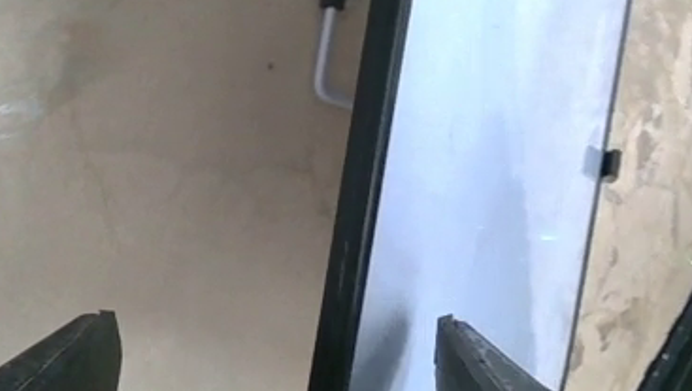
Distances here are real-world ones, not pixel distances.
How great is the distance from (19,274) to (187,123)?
8.2 cm

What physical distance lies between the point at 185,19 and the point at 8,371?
8.43 inches

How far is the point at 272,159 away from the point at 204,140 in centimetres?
3.1

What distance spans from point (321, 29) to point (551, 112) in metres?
0.136

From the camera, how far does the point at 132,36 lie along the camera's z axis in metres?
0.294

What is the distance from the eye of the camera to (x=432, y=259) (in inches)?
6.24

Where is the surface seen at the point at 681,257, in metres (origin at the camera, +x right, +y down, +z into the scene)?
(0.199, 0.037, 0.488)

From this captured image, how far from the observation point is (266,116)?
327 mm

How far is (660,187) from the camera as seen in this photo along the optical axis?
0.470 metres

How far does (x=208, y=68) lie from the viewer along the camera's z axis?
0.312 meters

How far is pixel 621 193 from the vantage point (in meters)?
0.452

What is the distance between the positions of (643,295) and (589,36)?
0.853ft

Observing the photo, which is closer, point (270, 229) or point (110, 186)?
point (110, 186)

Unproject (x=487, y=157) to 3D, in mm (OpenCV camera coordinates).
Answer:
(31, -8, 183)

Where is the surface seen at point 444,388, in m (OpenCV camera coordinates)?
(0.016, 0.032, 0.137)

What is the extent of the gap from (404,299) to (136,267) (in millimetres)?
179

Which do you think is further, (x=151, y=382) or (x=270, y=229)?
(x=270, y=229)

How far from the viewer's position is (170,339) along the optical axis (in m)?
0.312

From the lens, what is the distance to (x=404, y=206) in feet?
0.462

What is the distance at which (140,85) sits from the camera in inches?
11.70
